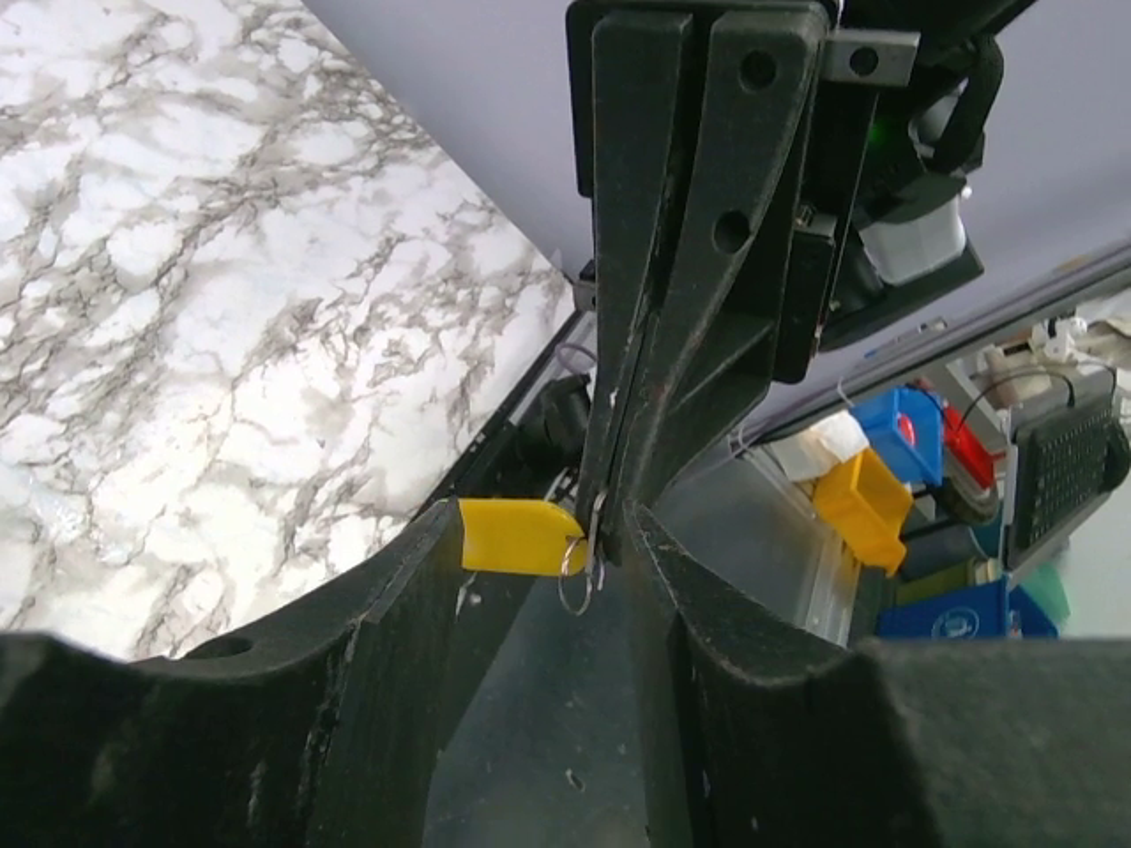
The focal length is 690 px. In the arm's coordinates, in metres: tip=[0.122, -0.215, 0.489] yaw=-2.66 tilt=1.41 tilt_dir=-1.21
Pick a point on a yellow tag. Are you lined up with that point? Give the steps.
Yellow tag: at (513, 537)
Where the gripper would land, going straight down: (172, 721)
Gap right in the picture ≈ 0.007 m
Gap up in the picture ≈ 0.004 m
Picture right, in the arm's axes = (cos(yaw), sin(yaw)) = (cos(-2.66), sin(-2.66)) = (-0.886, -0.463)
Picture up, in the arm's axes = (-sin(yaw), cos(yaw)) = (0.463, -0.886)
Move = gap right × picture right + gap up × picture up = 0.007 × (-0.886, -0.463) + 0.004 × (0.463, -0.886) = (-0.004, -0.007) m
Goal = tip + move = (0.122, -0.215) + (-0.004, -0.007) = (0.118, -0.222) m
Length of the move = √((-0.004)² + (-0.007)²) = 0.008 m
Lined up (within 0.02 m)? 0.008 < 0.02, so yes
